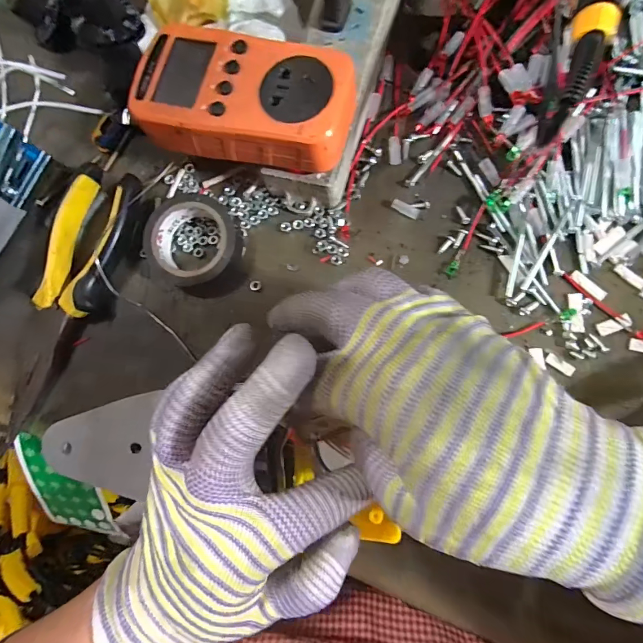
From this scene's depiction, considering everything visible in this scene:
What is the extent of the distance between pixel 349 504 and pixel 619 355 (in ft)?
0.633

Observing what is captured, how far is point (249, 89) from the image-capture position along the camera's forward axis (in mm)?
204

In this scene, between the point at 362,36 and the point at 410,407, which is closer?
the point at 410,407

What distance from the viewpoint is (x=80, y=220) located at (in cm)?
26.2

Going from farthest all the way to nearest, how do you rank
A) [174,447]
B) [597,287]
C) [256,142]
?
[597,287] > [256,142] > [174,447]

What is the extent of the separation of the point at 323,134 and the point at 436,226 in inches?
4.08

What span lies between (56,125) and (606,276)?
0.404 m

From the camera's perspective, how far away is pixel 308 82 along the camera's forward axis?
0.200m

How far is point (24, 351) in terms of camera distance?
10.10 inches

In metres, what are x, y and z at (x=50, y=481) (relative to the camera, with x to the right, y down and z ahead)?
(-0.196, 0.116, 0.263)

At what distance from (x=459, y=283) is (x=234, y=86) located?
0.598 feet

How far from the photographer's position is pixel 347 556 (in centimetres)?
16.6

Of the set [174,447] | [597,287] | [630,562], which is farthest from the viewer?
[597,287]

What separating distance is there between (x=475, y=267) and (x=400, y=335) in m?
0.138

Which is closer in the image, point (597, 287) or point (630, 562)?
point (630, 562)

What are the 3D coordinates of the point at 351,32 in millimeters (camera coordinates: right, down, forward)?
(20, -194, 244)

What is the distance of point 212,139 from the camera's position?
8.51 inches

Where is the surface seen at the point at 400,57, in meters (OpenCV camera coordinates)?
(0.059, -0.198, 0.273)

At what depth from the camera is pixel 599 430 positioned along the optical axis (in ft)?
0.397

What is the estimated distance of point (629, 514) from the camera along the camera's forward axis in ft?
0.348

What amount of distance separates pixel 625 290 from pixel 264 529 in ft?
0.841

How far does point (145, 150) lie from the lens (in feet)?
0.927

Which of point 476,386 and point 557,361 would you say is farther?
point 557,361
